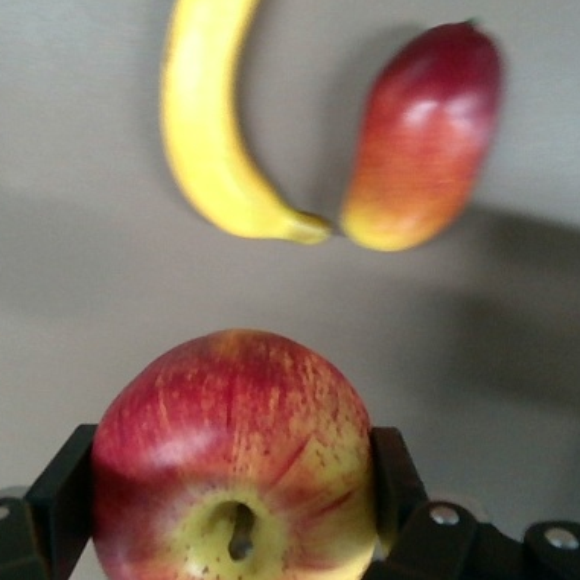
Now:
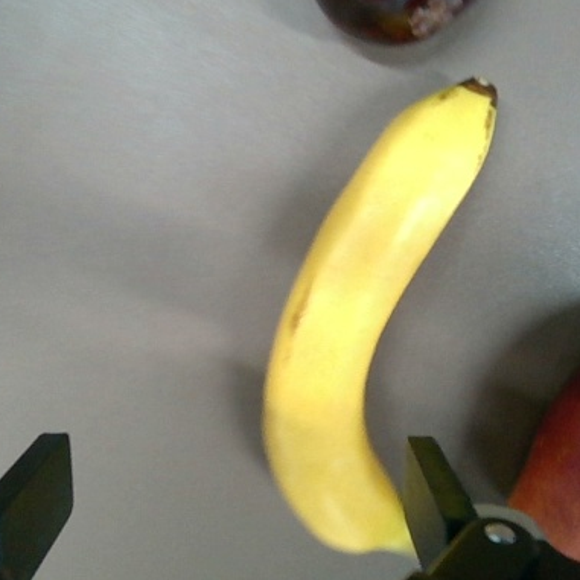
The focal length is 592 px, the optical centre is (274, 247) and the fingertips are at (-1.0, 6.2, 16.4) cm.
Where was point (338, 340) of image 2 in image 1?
[204, 66]
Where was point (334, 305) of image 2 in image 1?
[195, 40]
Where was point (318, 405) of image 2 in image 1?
[197, 116]
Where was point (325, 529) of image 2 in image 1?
[224, 218]
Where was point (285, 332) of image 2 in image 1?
[164, 67]
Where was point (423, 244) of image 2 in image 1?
out of view
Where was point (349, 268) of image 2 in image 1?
[201, 13]
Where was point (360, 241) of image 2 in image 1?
out of view
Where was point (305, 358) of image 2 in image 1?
[181, 82]
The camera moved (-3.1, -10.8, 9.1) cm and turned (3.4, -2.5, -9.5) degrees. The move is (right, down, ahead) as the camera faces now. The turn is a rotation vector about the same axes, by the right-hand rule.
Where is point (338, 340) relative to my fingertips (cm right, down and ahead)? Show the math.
In image 1: (204, 66)
Lens distortion: small
Without the rotation = (204, 66) rotated by (-3.4, 2.5, 9.5) degrees = (258, 97)
Parallax in y = 97 − 340 = -243 px
Pixels from centre = 97 − 247 = -150 px
Depth = (focal length × move down − pixels from centre × move ahead) ÷ parallax = (592 × (-10.8) − (-150) × 9.1) ÷ (-243) = (-6393.6 − (-1365)) ÷ (-243) = -5028.6 ÷ (-243) = 20.7 cm
Right of the camera = (x − centre x) × depth ÷ focal length = (338 − 274) × 20.7 ÷ 592 = 2.2 cm
Down from the camera = (y − centre y) × depth ÷ focal length = (340 − 247) × 20.7 ÷ 592 = 3.3 cm
Offset = (right, down, depth) − fingertips = (2.2, 3.3, 20.7) − (-1.0, 6.2, 16.4) = (3.2, -2.9, 4.3) cm
Between the fingers? no
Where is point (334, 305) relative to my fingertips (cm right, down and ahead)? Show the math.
In image 1: (195, 40)
Lens distortion: small
Without the rotation = (195, 40) rotated by (-3.4, 2.5, 9.5) degrees = (254, 71)
Parallax in y = 71 − 305 = -234 px
Pixels from centre = 71 − 247 = -176 px
Depth = (focal length × move down − pixels from centre × move ahead) ÷ parallax = (592 × (-10.8) − (-176) × 9.1) ÷ (-234) = (-6393.6 − (-1601.6)) ÷ (-234) = -4792 ÷ (-234) = 20.5 cm
Right of the camera = (x − centre x) × depth ÷ focal length = (334 − 274) × 20.5 ÷ 592 = 2.1 cm
Down from the camera = (y − centre y) × depth ÷ focal length = (305 − 247) × 20.5 ÷ 592 = 2.0 cm
Offset = (right, down, depth) − fingertips = (2.1, 2.0, 20.5) − (-1.0, 6.2, 16.4) = (3.1, -4.2, 4.1) cm
Between the fingers? no
